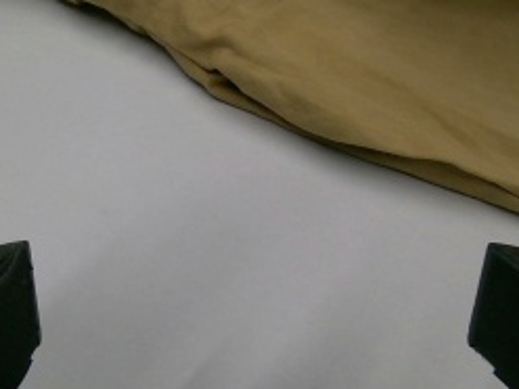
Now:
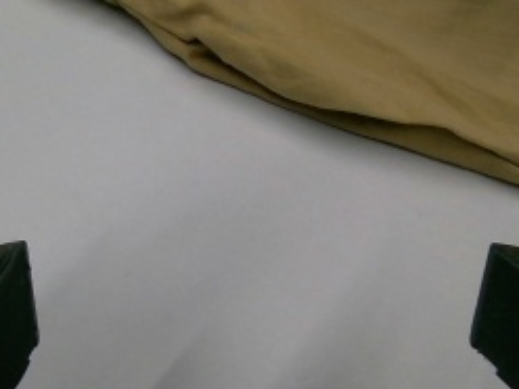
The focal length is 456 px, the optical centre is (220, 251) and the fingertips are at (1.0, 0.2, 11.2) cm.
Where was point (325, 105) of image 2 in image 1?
[338, 139]
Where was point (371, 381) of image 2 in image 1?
[373, 388]
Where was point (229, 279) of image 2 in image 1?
[238, 290]
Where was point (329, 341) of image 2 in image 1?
[334, 351]
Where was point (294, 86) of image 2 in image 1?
[309, 120]
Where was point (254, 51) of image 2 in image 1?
[272, 86]
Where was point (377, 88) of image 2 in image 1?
[387, 122]
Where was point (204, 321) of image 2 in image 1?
[208, 326]
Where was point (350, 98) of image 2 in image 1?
[361, 133]
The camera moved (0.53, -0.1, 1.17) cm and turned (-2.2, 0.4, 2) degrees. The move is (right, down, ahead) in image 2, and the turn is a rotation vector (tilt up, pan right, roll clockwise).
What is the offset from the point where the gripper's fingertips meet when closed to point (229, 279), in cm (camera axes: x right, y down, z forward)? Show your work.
Match in image 1: (238, 290)
Lens distortion: small
Corrected for the turn = (238, 290) rotated by (2.2, -0.4, -2) degrees = (236, 272)
Shift in x = 236 - 229 = 7 px, too small to triangulate
Estimated depth ≈ 15.3 cm
Right of the camera = (x - centre x) · depth / focal length = (229 - 220) · 15.3 / 456 = 0.3 cm
Down from the camera = (y - centre y) · depth / focal length = (279 - 251) · 15.3 / 456 = 0.9 cm
Offset = (right, down, depth) - fingertips = (0.3, 0.9, 15.3) - (1.0, 0.2, 11.2) = (-0.7, 0.7, 4.1) cm
Is that point where the fingertips would close? no
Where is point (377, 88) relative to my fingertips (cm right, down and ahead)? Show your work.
Match in image 1: (387, 122)
Lens distortion: small
Corrected for the turn = (387, 122) rotated by (2.2, -0.4, -2) degrees = (380, 97)
Shift in y = 97 - 88 = 9 px, too small to triangulate
Estimated depth ≈ 19.2 cm
Right of the camera = (x - centre x) · depth / focal length = (377 - 220) · 19.2 / 456 = 6.6 cm
Down from the camera = (y - centre y) · depth / focal length = (88 - 251) · 19.2 / 456 = -6.9 cm
Offset = (right, down, depth) - fingertips = (6.6, -6.9, 19.2) - (1.0, 0.2, 11.2) = (5.6, -7.1, 8.0) cm
Is that point where the fingertips would close? no
